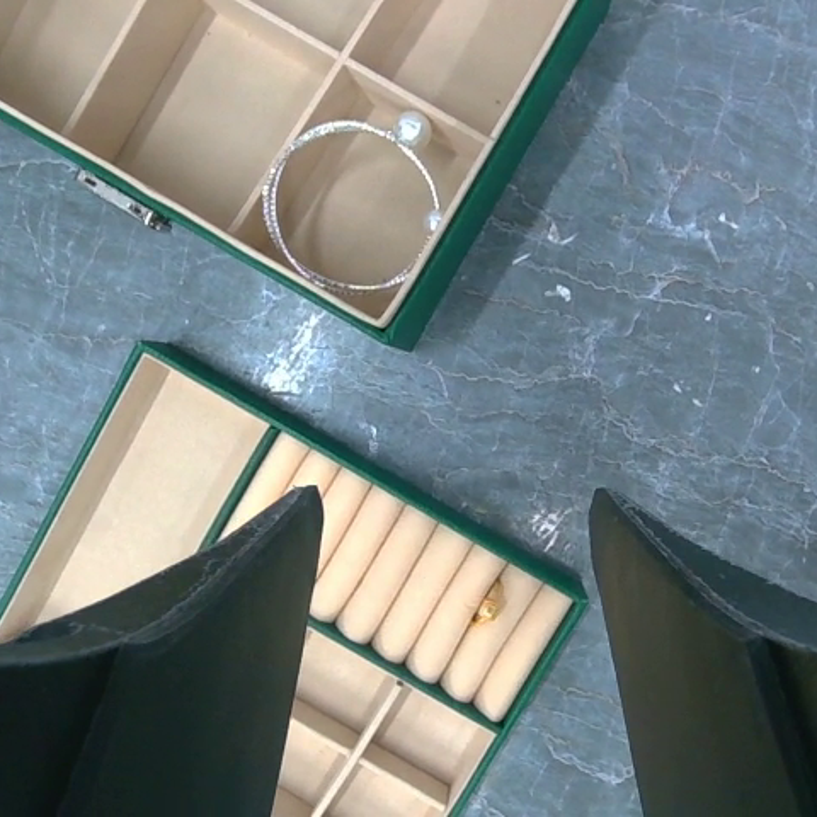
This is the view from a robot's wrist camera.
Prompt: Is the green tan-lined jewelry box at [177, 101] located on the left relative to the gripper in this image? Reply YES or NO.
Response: YES.

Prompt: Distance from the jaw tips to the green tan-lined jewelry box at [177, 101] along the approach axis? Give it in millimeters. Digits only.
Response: 210

